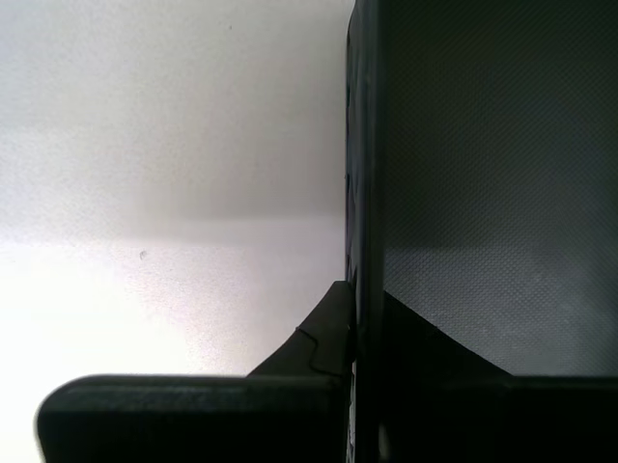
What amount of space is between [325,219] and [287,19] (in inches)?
2.57

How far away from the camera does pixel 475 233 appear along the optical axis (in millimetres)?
130

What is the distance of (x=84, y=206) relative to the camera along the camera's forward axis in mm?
131

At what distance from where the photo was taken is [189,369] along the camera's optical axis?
14.4 centimetres

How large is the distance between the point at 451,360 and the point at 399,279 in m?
0.072

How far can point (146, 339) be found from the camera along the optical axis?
141 mm

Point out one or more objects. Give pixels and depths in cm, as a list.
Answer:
- dark wall [463,174]: 12.6 cm

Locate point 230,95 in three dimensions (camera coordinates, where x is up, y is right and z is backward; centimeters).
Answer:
(4.6, -2.8, -12.3)

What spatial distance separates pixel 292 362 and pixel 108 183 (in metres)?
0.104

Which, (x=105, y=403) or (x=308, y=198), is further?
(x=308, y=198)

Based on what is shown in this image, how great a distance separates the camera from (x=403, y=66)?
0.119 m

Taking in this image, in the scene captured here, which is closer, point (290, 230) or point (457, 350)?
point (457, 350)

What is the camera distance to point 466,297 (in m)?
0.134

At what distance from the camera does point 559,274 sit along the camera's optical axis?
13.3cm

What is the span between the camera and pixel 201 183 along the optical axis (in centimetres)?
12.9

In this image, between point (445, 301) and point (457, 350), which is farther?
point (445, 301)

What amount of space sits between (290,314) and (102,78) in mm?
101

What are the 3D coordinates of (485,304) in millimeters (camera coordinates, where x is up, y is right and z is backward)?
(-25, 60, -134)
